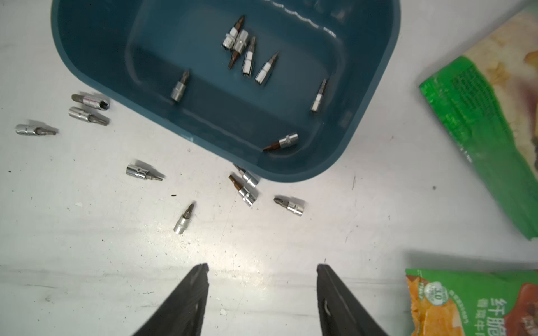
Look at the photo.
Do I correct left or right to get aligned with the small green snack bag at (462, 303)? Return JSON. Answer: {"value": "right"}
Ignoring left-right and up-down, how far ahead of the fingers along the gripper's axis is the small green snack bag at (462, 303)? (in cm) A rough figure will do. Return JSON. Answer: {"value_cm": 5}
Homework: in the wrist camera image, how far above or below the gripper axis is the small green snack bag at (462, 303)? (in cm) A rough figure will do. Return JSON. Count down as positive. Answer: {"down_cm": 10}
